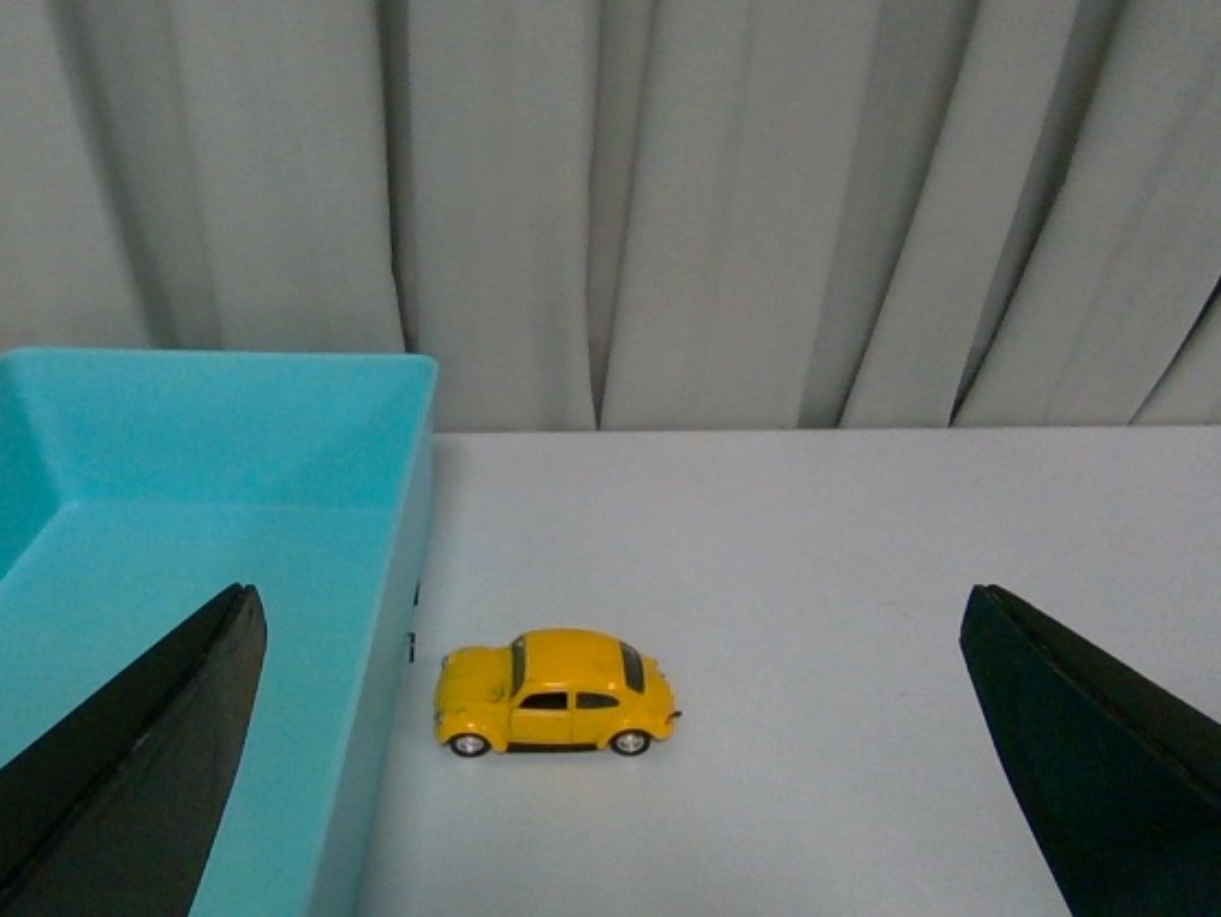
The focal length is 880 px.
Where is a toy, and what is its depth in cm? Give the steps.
Pixel: (567, 688)
Edge pixels: (436, 692), (670, 692)
Apparent size = 670 - 436 = 234 px
Actual size ≈ 10.0 cm
Distance = focal length · actual size / apparent size = 880 · 10.0 / 234 = 37.6 cm
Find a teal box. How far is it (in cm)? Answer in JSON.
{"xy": [86, 491], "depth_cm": 50.6}
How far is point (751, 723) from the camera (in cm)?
38.9
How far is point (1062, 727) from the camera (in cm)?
8.4
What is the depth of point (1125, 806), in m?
0.08
